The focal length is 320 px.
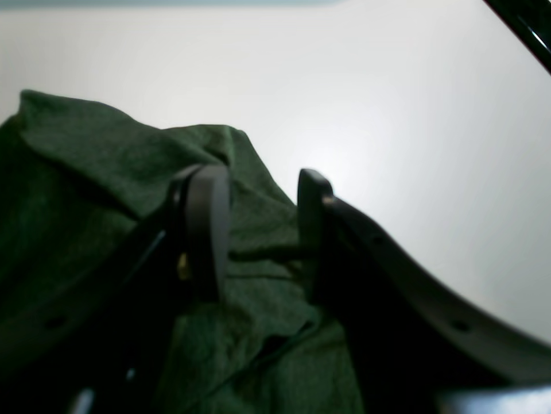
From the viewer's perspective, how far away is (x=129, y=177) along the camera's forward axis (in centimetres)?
15.0

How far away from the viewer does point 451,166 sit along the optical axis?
261 millimetres

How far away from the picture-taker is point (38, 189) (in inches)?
5.97

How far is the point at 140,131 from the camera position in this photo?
6.42 inches

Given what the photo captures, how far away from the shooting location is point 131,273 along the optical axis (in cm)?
6.8

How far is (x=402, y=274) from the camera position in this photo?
0.068 meters

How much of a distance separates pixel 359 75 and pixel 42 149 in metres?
0.238

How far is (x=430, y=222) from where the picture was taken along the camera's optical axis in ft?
0.753

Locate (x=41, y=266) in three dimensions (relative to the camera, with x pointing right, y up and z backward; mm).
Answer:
(-110, -28, -141)

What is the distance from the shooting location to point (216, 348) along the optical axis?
149mm

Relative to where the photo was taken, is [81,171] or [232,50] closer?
[81,171]

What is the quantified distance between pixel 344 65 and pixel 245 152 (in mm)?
132

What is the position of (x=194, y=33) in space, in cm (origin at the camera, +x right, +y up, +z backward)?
(-6.1, 12.9, -23.2)

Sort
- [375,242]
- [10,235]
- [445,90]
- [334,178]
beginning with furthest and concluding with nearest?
[445,90], [334,178], [10,235], [375,242]

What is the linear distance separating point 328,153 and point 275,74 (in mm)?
75

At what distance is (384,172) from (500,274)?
10.9 centimetres

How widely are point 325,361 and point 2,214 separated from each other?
0.584ft

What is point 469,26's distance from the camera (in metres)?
0.361

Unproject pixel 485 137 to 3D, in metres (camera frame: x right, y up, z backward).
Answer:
(0.187, 0.062, -0.290)

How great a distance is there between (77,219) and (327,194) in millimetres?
126

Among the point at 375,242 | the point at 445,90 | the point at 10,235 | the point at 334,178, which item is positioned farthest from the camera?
the point at 445,90

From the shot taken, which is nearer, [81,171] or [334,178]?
[81,171]

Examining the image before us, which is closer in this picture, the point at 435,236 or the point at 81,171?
the point at 81,171
